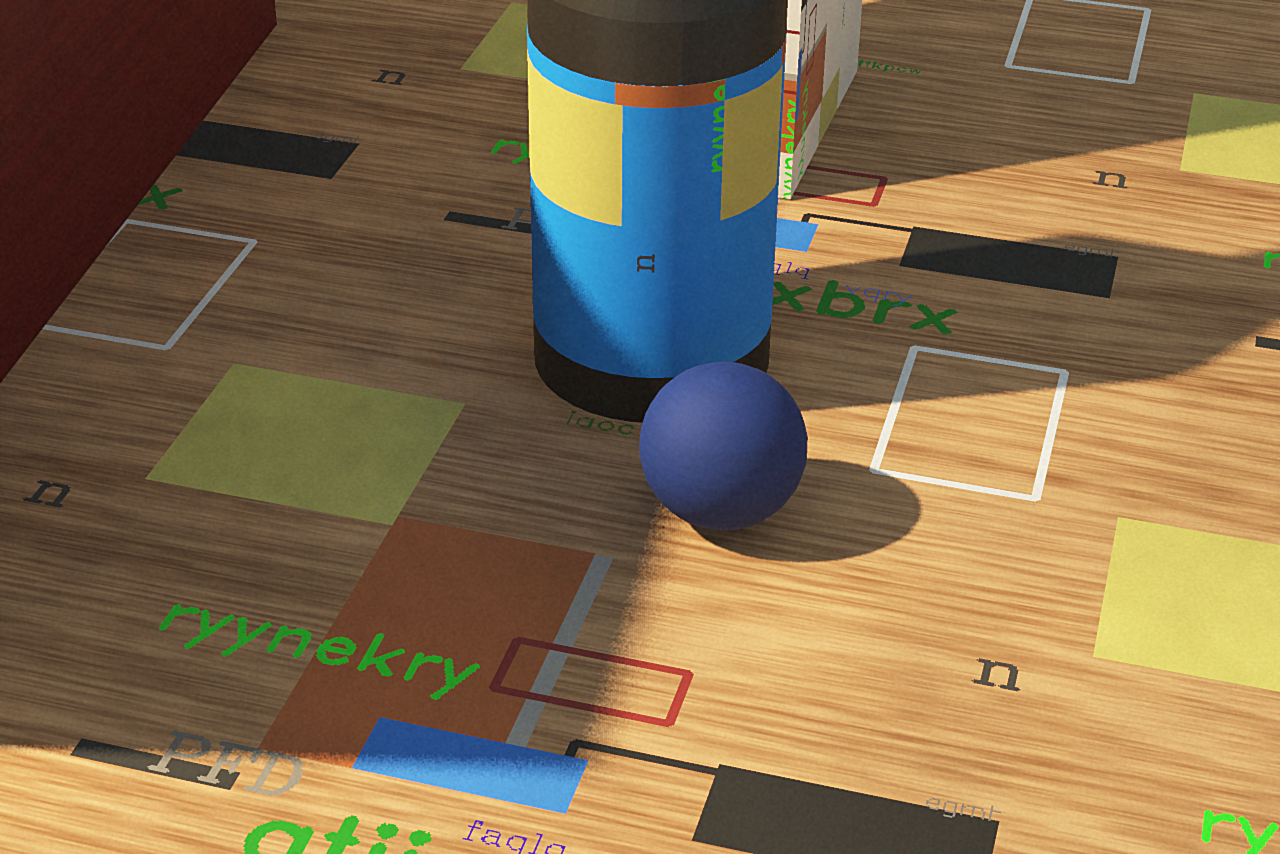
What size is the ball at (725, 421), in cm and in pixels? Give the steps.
True size ~ 4.2 cm
Edge pixels: (718, 529), (729, 362)
Apparent size = sqrt((729 - 718)**2 + (529 - 362)**2) = 167 px
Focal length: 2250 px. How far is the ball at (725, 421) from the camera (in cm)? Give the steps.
Distance from the camera = focal length * true size / apparent size = 2250 * 4.2 / 167 = 56.6 cm
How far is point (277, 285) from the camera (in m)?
0.67
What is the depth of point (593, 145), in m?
0.57
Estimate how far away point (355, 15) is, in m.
0.82
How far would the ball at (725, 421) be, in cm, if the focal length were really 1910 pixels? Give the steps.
Distance from the camera = focal length * true size / apparent size = 1910 * 4.2 / 167 = 48.0 cm
